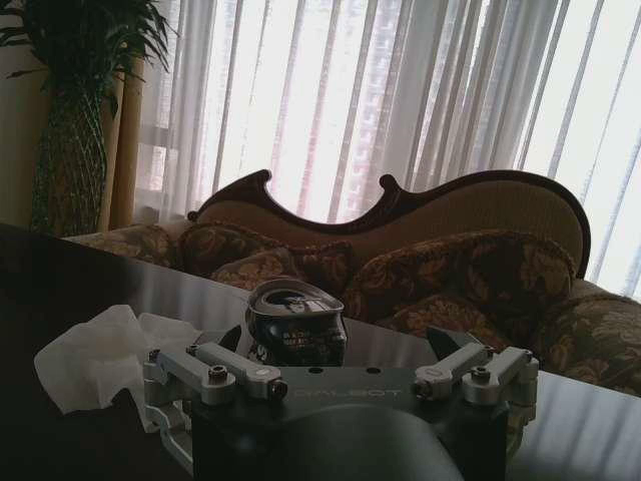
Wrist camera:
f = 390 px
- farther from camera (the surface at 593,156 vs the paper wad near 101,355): surface at 593,156
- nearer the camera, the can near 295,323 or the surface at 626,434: can near 295,323
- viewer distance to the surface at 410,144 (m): 2.14
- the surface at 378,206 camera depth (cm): 164
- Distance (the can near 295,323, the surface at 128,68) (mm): 2098
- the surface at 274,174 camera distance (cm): 234
